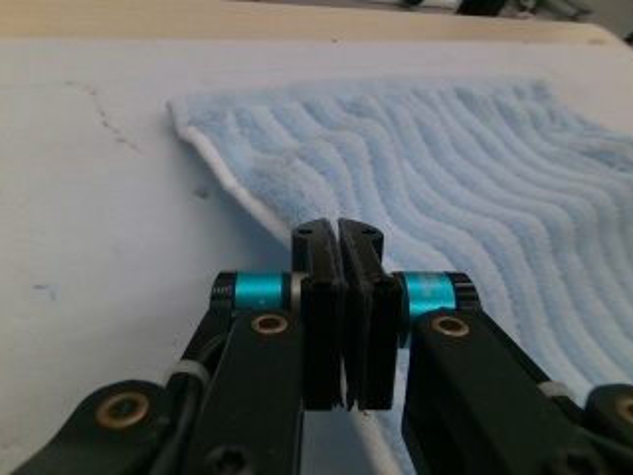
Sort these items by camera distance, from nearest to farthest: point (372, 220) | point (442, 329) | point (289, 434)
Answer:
point (289, 434)
point (442, 329)
point (372, 220)

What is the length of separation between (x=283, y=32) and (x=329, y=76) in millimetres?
41

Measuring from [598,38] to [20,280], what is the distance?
552mm

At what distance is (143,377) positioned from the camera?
10.6cm

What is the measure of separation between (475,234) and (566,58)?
289 mm

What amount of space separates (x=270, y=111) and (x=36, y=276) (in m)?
0.113

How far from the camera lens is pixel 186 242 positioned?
0.134 m

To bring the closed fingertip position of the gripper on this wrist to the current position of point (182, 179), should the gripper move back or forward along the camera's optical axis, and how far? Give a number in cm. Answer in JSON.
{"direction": "forward", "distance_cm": 3.5}

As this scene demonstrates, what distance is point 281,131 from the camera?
0.182m

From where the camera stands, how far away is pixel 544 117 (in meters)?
0.274

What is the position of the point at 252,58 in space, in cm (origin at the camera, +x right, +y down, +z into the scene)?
(-3.2, -8.9, 21.2)

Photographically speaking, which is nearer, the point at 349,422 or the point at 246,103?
the point at 349,422

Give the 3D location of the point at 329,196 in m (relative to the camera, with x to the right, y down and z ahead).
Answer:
(0.005, -0.015, 0.164)

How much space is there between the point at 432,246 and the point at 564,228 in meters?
0.076

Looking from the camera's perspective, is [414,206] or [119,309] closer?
[119,309]

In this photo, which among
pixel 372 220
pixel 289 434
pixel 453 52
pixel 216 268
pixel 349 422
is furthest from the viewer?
pixel 453 52

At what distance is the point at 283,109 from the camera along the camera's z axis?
0.189 m

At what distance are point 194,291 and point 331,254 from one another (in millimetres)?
52

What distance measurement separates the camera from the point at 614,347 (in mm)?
175

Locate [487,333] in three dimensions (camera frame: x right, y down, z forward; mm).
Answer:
(28, 16, 71)

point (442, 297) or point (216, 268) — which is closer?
point (442, 297)

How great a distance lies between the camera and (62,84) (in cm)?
15.6

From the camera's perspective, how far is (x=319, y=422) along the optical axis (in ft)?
0.364

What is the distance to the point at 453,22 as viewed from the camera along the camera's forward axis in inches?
13.65

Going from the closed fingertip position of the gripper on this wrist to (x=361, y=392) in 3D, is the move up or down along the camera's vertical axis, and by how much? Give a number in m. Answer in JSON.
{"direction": "down", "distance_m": 0.023}

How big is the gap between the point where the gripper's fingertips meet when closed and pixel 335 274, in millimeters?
28

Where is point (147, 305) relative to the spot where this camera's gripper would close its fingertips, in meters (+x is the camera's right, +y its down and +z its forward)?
(-0.050, 0.012, 0.003)
